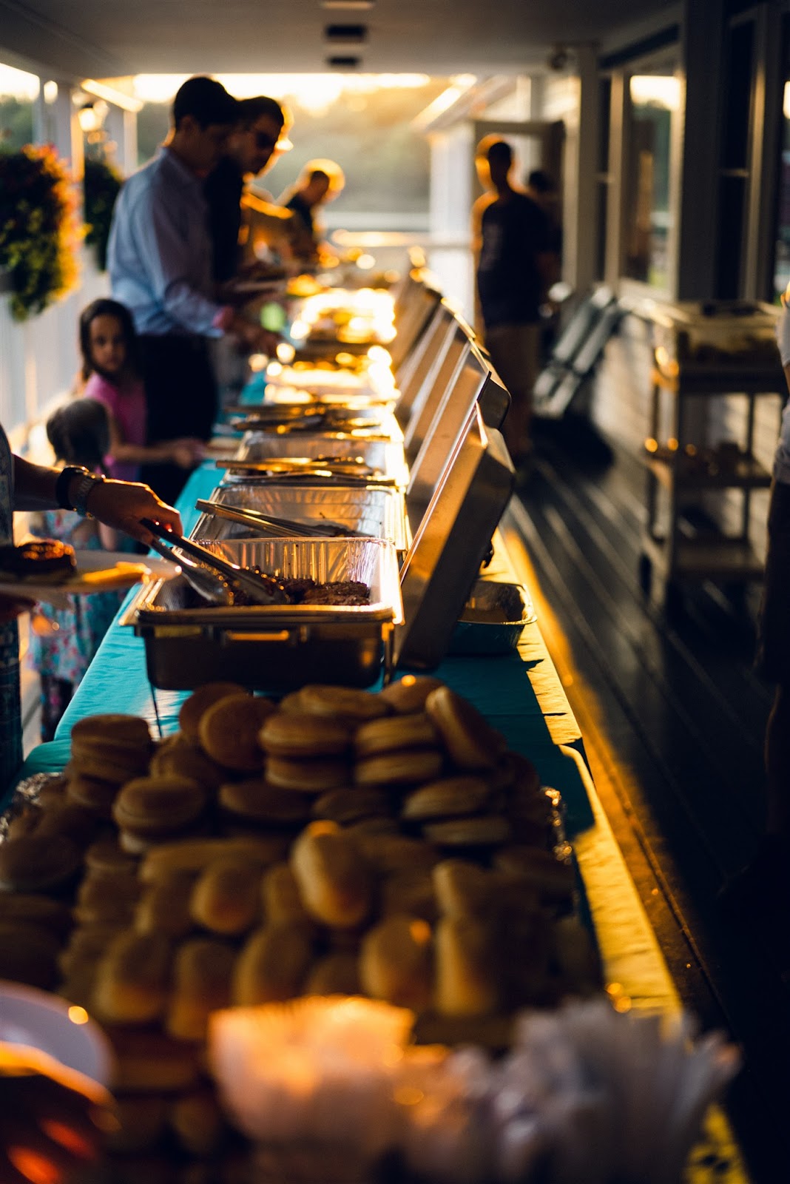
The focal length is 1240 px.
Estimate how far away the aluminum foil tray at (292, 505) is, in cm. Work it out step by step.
Opposite edges: (199, 518), (408, 531)
Physical size: about 38.0 cm
Apparent size = sqrt((408 - 199)^2 + (531 - 518)^2) = 209 px
Distance = focal length * physical size / apparent size = 1240 * 38.0 / 209 = 225.5 cm
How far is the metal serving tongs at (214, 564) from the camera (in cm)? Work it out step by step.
Opposite edges: (143, 523), (285, 597)
Physical size: about 21.7 cm
Apparent size = sqrt((285 - 143)^2 + (597 - 523)^2) = 160 px
Distance = focal length * physical size / apparent size = 1240 * 21.7 / 160 = 168.2 cm
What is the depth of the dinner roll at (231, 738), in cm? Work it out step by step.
Opposite edges: (236, 694), (236, 771)
Physical size: about 7.1 cm
Apparent size = 771 - 694 = 77 px
Distance = focal length * physical size / apparent size = 1240 * 7.1 / 77 = 114.3 cm
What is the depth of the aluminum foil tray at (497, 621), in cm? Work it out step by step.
Opposite edges: (459, 618), (535, 618)
Physical size: about 11.4 cm
Apparent size = 535 - 459 = 76 px
Distance = focal length * physical size / apparent size = 1240 * 11.4 / 76 = 186.0 cm
